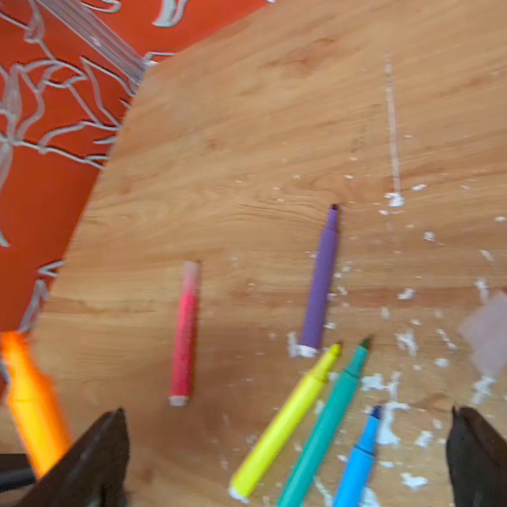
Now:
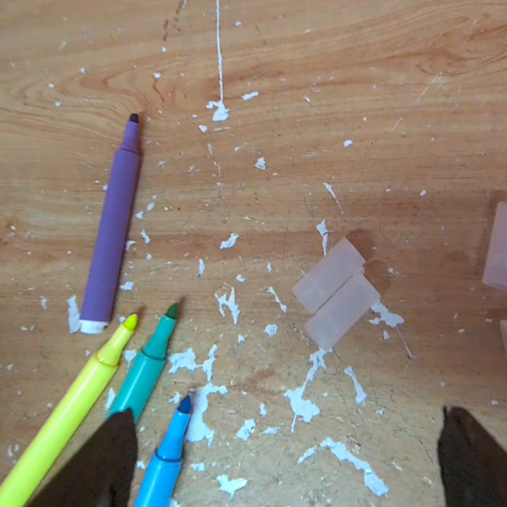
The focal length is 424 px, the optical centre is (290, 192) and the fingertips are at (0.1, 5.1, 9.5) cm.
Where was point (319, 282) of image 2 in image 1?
[480, 326]
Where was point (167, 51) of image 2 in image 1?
[355, 159]
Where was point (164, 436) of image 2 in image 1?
[360, 437]
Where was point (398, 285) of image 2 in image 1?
out of view
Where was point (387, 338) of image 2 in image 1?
out of view
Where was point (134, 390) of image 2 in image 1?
[336, 402]
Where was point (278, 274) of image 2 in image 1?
[445, 319]
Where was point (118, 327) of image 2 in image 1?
[323, 355]
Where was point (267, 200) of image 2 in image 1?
[435, 263]
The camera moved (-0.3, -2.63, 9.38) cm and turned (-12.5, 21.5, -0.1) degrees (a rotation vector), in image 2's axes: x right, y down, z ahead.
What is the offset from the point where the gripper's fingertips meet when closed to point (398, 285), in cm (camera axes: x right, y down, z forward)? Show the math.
Same point in image 1: out of view, so can't triangulate
Depth: about 20.3 cm
Right of the camera: about 5.2 cm
Down from the camera: about 4.2 cm
Offset = (right, down, depth) - fingertips = (5.2, 4.2, 20.3) - (0.1, 5.1, 9.5) = (5.1, -0.9, 10.8) cm
Is that point where the fingertips would close? no
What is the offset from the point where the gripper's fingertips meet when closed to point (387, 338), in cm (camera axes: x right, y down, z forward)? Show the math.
Same point in image 1: out of view, so can't triangulate
Depth: about 19.8 cm
Right of the camera: about 4.6 cm
Down from the camera: about 6.4 cm
Offset = (right, down, depth) - fingertips = (4.6, 6.4, 19.8) - (0.1, 5.1, 9.5) = (4.5, 1.3, 10.3) cm
Is that point where the fingertips would close? no
